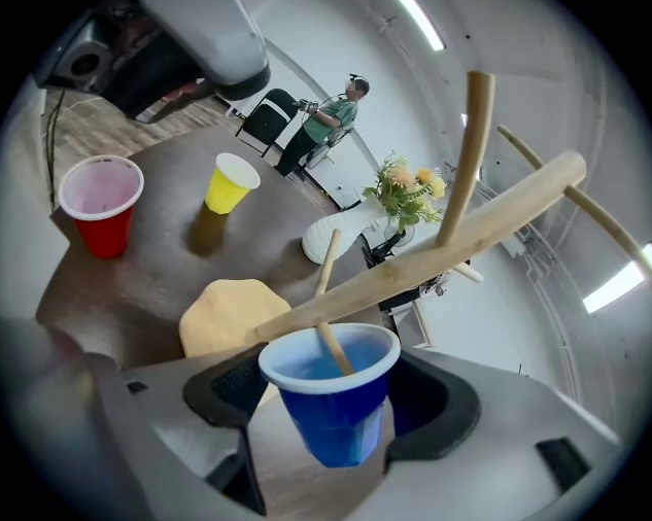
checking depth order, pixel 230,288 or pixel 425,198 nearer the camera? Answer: pixel 230,288
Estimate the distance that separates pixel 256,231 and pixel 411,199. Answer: about 284 millimeters
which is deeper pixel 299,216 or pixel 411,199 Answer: pixel 299,216
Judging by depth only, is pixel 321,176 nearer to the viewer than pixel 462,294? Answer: no
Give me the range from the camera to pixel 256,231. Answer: about 276 millimeters
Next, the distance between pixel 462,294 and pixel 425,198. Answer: about 3237 millimeters
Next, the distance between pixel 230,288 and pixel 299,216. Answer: about 318 millimeters
